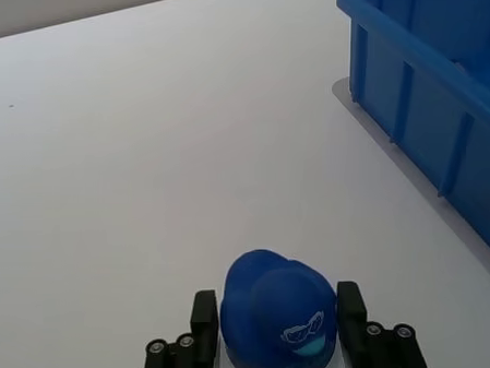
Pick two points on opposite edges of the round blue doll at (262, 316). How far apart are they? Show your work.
Physical span ≈ 4.4 cm
Edge pixels: (220, 308), (336, 330)
Span in pixels = sqrt((336 - 220)^2 + (330 - 308)^2) = 118 px
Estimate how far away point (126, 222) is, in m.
0.223
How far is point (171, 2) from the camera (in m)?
0.428
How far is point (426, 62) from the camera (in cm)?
18.1
